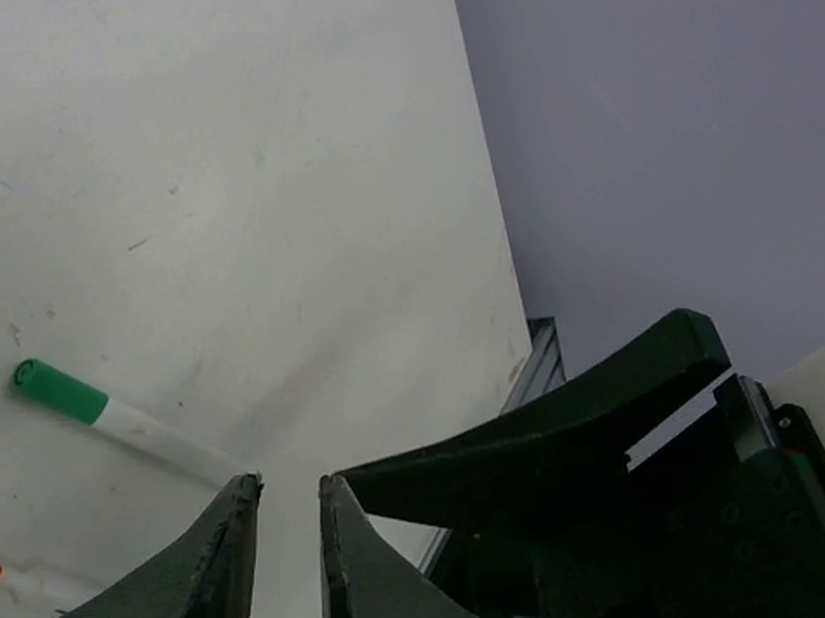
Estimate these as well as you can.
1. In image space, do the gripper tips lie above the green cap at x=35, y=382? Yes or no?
No.
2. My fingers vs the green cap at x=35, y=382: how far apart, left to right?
3.6 inches to the left to line up with the green cap at x=35, y=382.
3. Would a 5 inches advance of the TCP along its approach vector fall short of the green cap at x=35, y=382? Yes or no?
No
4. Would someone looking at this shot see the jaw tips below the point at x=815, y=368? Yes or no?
Yes.
